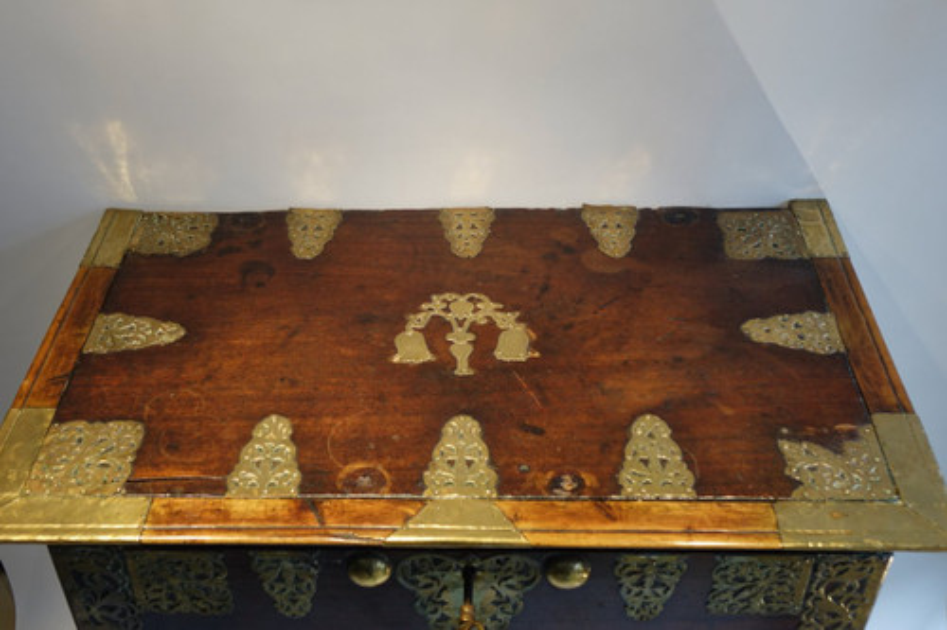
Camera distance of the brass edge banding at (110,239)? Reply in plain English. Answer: Looking through the camera, the brass edge banding at (110,239) is about 162 centimeters away.
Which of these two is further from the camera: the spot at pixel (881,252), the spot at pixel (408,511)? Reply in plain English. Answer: Seen from the camera, of the spot at pixel (881,252) and the spot at pixel (408,511) the further one is the spot at pixel (881,252).
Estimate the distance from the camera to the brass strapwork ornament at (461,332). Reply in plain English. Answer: From the viewpoint of this photo, the brass strapwork ornament at (461,332) is 152 centimeters away.
